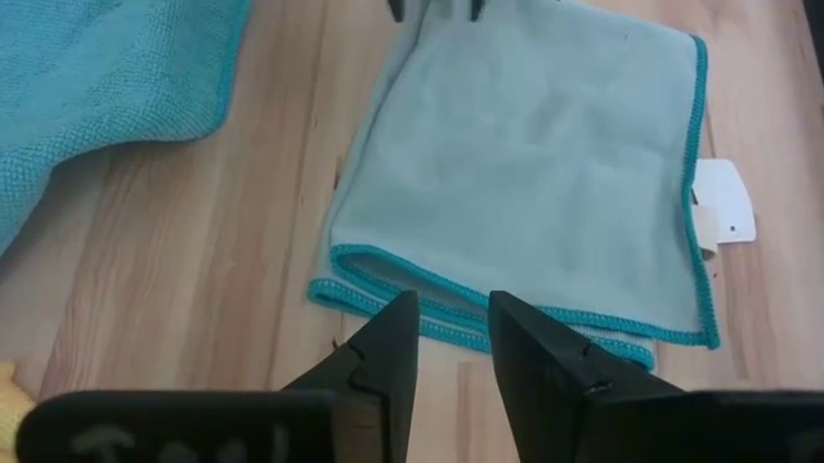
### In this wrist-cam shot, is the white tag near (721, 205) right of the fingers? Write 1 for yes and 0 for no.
1

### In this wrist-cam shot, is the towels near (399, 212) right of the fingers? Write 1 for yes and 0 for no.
0

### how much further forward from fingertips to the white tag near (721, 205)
Along the gripper's pointing direction, the white tag near (721, 205) lies ahead of the fingertips by 12.8cm.

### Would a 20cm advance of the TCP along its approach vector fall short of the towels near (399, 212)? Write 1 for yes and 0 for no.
0

